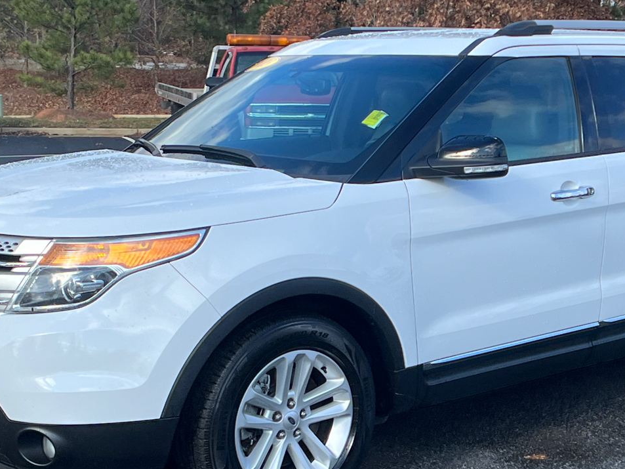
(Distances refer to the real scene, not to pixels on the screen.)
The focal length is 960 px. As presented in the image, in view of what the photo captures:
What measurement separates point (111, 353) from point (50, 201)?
0.62m

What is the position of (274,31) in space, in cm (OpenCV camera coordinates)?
(-99, -533, 2554)

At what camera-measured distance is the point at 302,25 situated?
23383 mm

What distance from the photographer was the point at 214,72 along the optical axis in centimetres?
1714

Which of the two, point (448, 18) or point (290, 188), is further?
point (448, 18)

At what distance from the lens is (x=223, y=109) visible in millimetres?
4672

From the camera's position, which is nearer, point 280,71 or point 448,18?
point 280,71

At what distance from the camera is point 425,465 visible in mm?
4097

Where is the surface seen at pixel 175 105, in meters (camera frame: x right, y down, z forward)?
(-2.96, -2.79, 21.10)

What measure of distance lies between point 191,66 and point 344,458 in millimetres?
32847

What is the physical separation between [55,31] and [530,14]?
1495 cm

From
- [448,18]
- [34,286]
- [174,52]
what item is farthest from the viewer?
[174,52]

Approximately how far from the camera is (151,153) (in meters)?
4.44

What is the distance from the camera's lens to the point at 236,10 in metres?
30.3

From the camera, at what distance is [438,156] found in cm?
376

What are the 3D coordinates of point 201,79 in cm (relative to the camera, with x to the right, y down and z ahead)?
(-391, -546, 3423)

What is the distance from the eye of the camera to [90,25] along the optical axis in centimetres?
2785

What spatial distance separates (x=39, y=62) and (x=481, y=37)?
2569 cm

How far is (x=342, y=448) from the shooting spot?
363 centimetres

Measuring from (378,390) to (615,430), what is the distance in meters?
1.42

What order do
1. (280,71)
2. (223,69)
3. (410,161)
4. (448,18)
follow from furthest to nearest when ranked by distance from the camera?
(448,18) → (223,69) → (280,71) → (410,161)

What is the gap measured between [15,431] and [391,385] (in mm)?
1420

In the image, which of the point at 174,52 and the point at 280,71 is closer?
the point at 280,71
